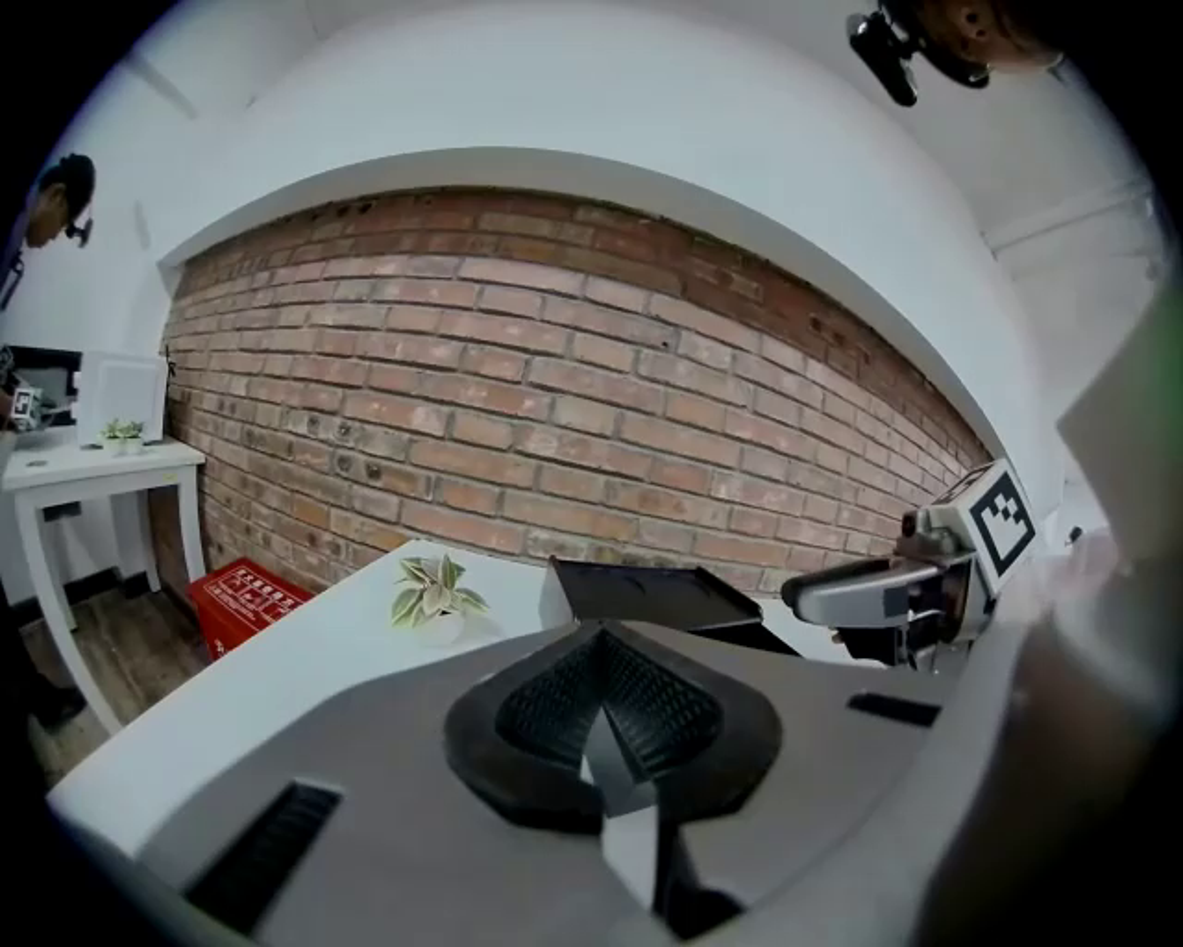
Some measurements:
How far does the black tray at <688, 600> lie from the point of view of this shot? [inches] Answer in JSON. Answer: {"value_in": 12.5}
